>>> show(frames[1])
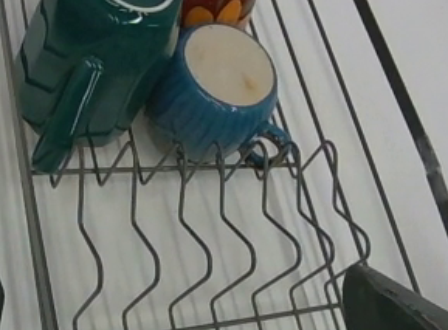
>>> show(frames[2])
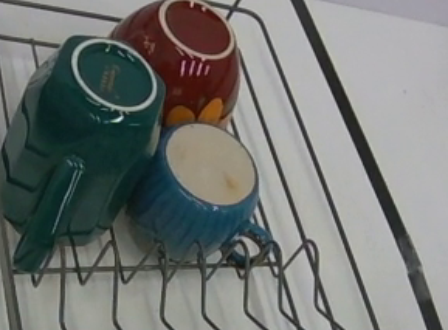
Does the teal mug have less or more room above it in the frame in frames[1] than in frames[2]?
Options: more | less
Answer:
less
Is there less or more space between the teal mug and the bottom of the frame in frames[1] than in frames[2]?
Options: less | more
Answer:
more
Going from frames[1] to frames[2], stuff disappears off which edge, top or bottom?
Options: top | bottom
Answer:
bottom
